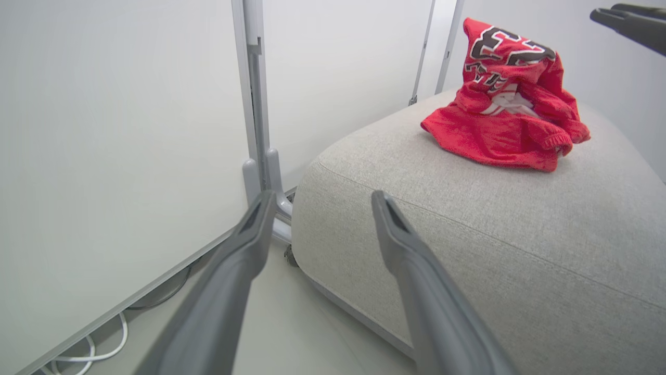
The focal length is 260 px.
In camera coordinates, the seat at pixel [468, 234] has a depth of 11.2 inches.
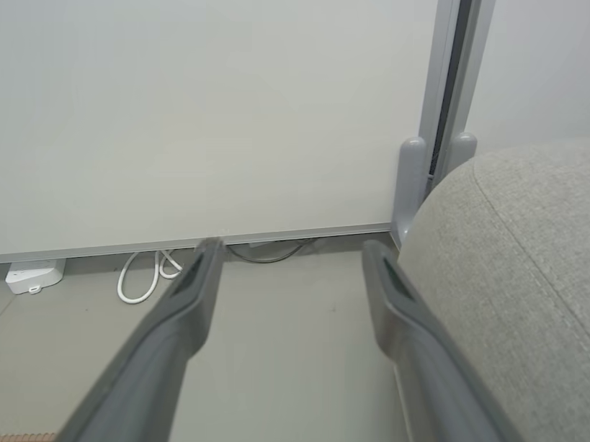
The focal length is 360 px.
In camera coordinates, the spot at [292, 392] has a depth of 18.7 inches.
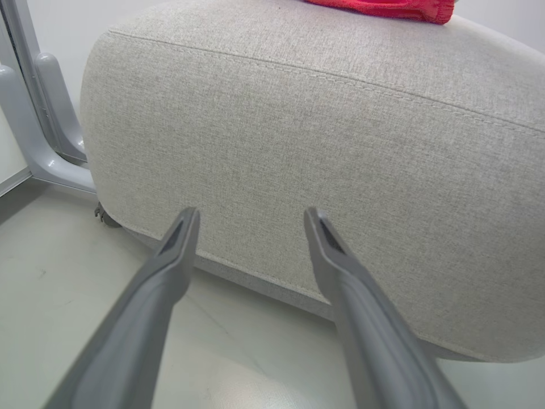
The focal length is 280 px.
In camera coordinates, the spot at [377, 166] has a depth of 7.9 inches.
